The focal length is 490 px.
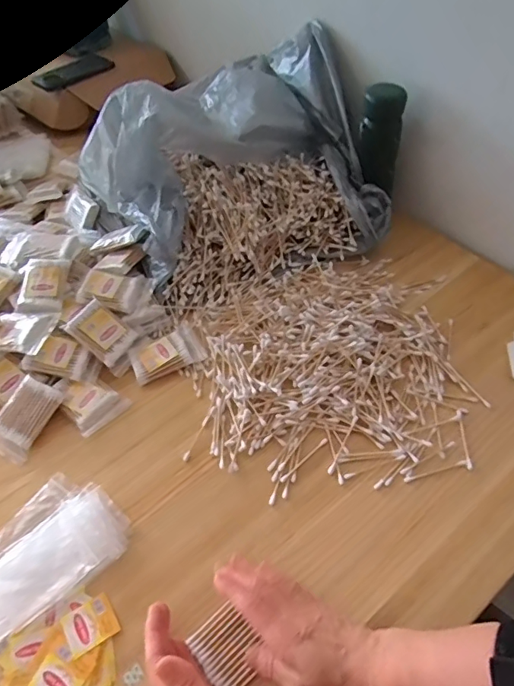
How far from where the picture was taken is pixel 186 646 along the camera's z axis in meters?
0.41

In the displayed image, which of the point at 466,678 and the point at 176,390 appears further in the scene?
the point at 176,390

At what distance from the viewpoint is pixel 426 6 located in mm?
612

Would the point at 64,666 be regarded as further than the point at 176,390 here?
No

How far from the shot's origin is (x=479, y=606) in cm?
42.4

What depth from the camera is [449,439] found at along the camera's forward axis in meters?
0.50

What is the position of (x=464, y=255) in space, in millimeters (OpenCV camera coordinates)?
(271, -114, 633)

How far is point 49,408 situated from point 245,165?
1.357ft

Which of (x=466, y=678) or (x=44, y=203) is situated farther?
(x=44, y=203)

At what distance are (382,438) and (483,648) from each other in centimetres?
21.5

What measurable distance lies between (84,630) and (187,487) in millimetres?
150

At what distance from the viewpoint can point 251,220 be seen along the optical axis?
65.5cm

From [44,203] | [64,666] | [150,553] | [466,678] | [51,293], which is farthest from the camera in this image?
[44,203]

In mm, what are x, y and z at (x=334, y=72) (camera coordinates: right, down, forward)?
(108, -374, 673)

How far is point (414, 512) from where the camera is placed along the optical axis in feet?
1.54

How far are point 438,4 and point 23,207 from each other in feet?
2.12

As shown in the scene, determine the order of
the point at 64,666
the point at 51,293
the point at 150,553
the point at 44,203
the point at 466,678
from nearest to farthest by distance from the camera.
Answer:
the point at 466,678, the point at 64,666, the point at 150,553, the point at 51,293, the point at 44,203

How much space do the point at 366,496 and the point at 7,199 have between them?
713 millimetres

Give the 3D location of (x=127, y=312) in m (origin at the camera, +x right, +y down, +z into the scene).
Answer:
(-0.160, -0.037, 0.600)

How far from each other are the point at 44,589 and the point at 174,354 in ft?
0.89

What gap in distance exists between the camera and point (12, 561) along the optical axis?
45.2 centimetres

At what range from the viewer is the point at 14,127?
0.97 m

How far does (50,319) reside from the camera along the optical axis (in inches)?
23.01
